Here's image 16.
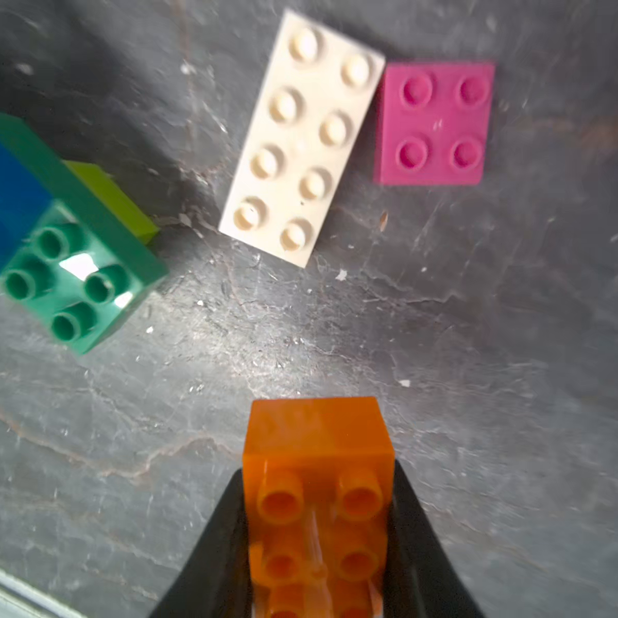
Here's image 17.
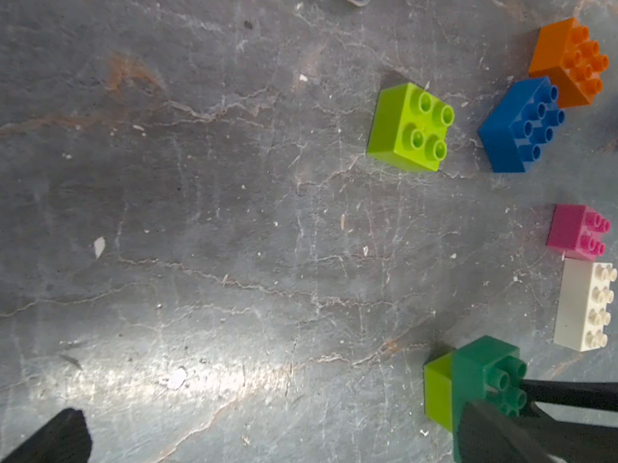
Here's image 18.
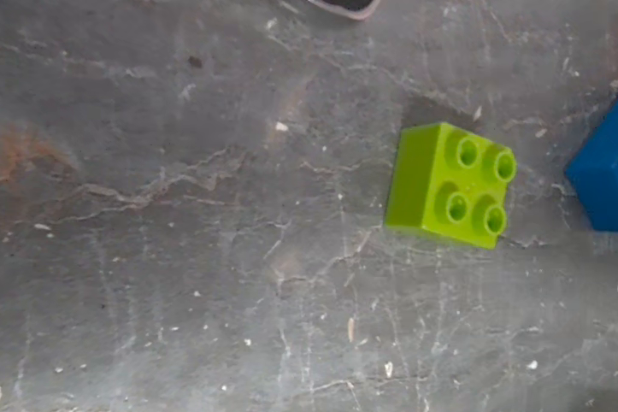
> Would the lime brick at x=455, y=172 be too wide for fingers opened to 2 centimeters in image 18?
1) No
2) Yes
2
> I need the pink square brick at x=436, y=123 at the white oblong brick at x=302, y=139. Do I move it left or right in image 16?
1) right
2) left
2
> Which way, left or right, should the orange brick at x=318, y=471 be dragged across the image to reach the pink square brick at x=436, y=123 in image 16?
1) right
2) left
1
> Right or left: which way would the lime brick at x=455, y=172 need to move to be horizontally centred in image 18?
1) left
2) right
1
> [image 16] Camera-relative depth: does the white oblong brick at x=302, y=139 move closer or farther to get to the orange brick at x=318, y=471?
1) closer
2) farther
1
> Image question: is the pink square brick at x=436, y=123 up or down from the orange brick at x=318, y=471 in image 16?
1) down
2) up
2
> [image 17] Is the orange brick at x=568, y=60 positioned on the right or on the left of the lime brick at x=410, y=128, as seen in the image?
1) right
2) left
1
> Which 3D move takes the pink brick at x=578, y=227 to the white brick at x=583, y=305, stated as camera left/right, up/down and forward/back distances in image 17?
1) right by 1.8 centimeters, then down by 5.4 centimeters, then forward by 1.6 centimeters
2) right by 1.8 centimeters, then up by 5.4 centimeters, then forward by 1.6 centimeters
1
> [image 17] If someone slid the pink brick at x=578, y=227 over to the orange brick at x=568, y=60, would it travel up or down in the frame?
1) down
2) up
2
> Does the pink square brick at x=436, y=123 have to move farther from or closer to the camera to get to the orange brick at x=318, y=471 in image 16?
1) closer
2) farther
1
